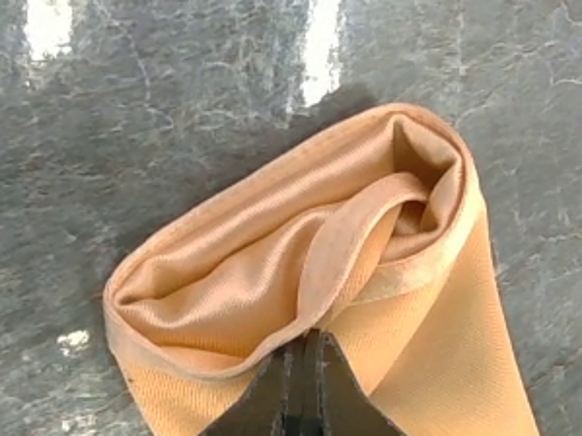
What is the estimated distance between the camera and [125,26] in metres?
0.127

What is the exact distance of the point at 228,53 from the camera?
0.139 metres

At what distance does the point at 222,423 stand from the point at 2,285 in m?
0.055

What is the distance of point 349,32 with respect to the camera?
5.92 inches

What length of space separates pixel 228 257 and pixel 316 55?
0.139 feet

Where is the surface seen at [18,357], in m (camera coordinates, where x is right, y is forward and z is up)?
(-0.049, 0.139, -0.025)

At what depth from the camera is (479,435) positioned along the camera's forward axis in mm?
201

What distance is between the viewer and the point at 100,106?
0.426ft

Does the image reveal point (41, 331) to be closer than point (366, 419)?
No

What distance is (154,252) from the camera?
0.470 feet

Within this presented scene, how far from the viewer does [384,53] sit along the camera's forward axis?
0.157m

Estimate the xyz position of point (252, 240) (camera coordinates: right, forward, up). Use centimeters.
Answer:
(-0.8, 15.0, -0.4)

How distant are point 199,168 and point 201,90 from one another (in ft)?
0.048

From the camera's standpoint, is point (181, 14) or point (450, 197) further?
point (450, 197)

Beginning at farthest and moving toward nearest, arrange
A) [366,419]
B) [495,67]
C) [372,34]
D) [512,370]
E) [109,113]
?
1. [512,370]
2. [495,67]
3. [372,34]
4. [109,113]
5. [366,419]

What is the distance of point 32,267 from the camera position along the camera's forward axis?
0.440 feet

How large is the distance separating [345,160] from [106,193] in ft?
0.156

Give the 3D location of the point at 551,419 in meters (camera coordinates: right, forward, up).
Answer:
(0.087, 0.248, -0.067)

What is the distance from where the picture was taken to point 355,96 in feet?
0.515

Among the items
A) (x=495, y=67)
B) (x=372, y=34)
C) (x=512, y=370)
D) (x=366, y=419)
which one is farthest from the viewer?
(x=512, y=370)

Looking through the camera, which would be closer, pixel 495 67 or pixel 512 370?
pixel 495 67

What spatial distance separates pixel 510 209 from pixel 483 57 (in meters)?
0.044

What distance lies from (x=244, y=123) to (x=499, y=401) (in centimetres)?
10.7
